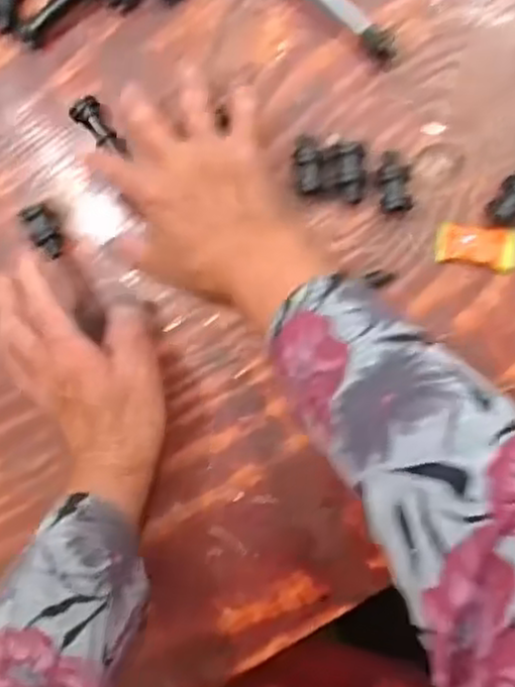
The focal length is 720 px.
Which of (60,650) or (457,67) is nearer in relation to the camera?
(60,650)

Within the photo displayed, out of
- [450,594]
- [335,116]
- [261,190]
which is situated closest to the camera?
[450,594]

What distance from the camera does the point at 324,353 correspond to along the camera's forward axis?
33.1 cm

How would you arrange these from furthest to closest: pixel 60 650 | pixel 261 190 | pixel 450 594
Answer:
pixel 261 190
pixel 60 650
pixel 450 594

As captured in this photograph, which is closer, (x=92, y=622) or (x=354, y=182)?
(x=92, y=622)

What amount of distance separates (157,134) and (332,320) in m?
0.185

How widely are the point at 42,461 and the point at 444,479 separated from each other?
1.052 feet

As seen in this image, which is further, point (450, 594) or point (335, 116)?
point (335, 116)

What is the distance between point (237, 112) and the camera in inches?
17.17

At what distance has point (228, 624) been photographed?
488 mm

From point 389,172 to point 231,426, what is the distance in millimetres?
195

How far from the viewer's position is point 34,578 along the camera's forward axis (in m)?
0.385

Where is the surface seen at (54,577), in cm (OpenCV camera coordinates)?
(-10.8, 12.4, 38.9)

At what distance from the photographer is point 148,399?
441 millimetres

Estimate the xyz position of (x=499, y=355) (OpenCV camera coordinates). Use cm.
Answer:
(15.2, 0.7, 45.5)

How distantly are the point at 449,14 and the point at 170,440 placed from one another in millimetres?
331

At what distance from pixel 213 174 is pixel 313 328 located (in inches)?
5.32

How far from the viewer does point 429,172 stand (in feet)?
1.502

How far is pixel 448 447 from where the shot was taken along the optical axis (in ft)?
0.899

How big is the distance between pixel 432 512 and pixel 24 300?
11.69 inches

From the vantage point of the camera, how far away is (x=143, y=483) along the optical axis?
0.440 meters

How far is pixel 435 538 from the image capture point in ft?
0.870

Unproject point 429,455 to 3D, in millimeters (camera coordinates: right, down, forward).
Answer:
(65, 42, 275)
